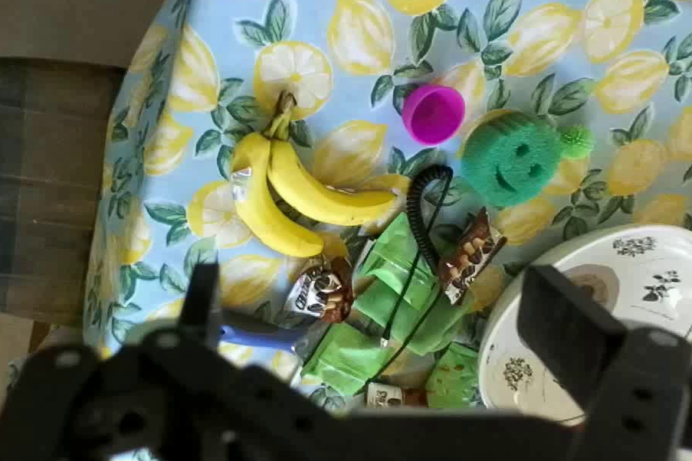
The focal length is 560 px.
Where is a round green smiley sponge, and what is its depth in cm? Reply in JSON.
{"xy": [513, 148], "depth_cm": 57.1}
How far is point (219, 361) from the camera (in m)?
0.106
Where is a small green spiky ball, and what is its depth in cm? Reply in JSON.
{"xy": [577, 136], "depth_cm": 61.5}
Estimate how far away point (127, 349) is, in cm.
11.9
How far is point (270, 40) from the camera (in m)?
0.506
